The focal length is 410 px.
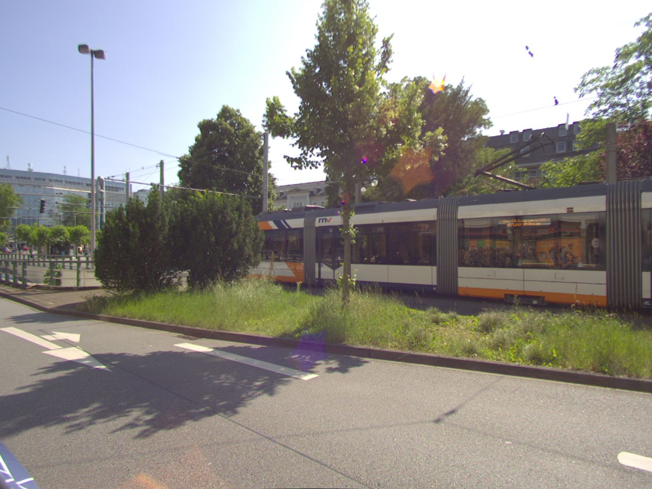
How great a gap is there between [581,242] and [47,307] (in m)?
15.3

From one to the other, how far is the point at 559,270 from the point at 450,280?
3.08 m

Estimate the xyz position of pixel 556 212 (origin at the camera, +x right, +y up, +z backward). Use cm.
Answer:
(610, 82, -1098)

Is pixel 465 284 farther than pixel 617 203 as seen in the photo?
Yes

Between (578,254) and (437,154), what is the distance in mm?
7088

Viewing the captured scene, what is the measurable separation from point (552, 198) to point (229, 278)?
939cm

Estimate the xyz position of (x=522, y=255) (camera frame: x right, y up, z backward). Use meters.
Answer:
(6.48, -0.36, -13.63)

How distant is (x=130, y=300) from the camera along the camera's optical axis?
32.2 feet

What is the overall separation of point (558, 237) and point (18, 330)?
12.6 m

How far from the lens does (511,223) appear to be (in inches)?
463

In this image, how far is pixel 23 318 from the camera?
9.13 meters

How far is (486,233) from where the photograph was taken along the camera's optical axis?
46.7 feet

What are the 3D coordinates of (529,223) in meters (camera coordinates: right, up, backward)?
(5.63, 0.55, -11.41)

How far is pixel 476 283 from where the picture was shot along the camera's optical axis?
40.5ft

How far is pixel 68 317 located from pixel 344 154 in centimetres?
740

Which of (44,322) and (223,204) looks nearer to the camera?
(44,322)

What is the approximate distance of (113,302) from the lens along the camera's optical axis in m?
9.72

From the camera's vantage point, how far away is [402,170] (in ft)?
29.9

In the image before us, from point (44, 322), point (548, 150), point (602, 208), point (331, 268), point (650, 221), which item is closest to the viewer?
point (44, 322)

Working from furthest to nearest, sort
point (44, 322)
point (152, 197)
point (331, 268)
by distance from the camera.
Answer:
point (331, 268) → point (152, 197) → point (44, 322)

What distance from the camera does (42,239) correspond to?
2357 inches

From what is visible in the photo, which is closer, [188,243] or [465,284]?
[188,243]

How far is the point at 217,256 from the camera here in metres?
11.5
